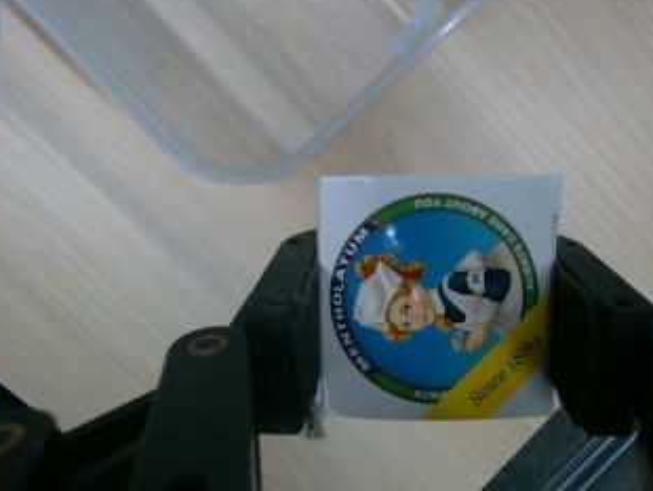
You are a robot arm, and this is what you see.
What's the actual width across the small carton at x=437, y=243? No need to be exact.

It measures about 4 centimeters.

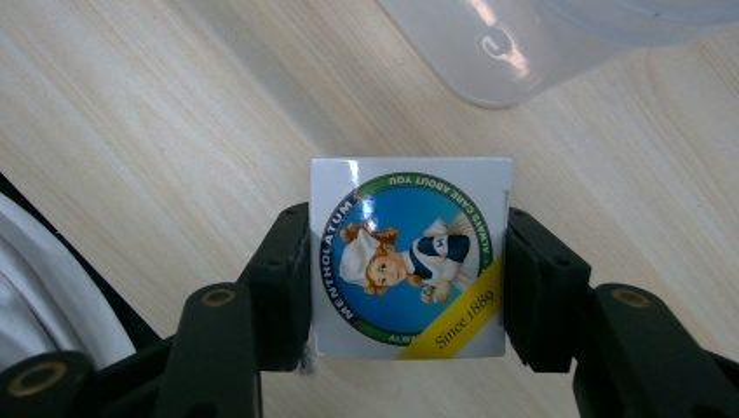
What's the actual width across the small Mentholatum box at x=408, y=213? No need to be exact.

It measures about 4 centimeters.

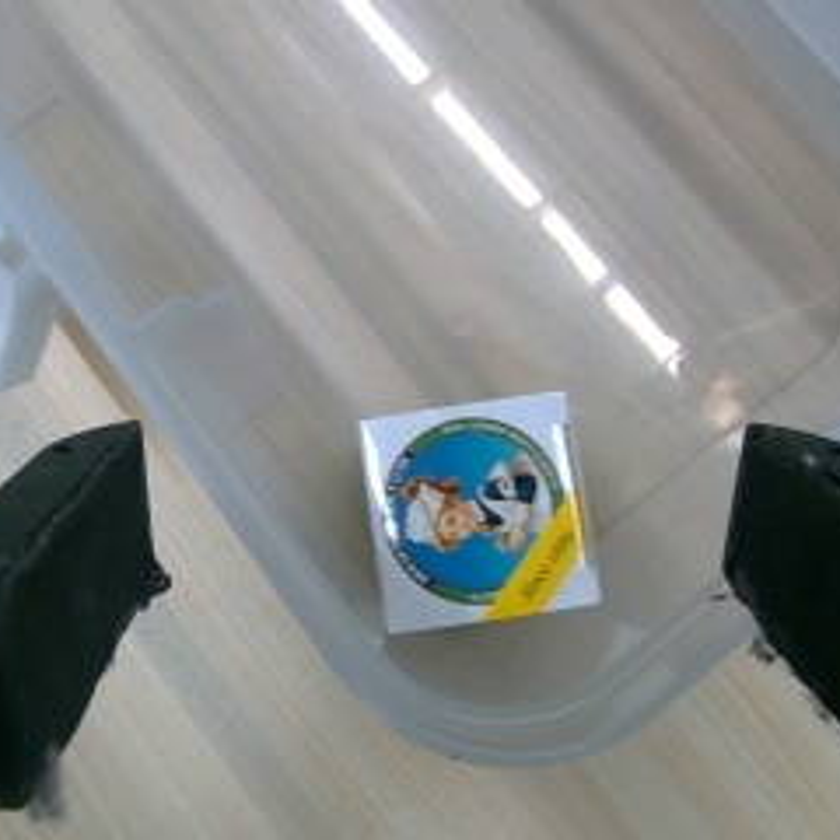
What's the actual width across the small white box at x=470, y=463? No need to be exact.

It measures about 4 centimeters.

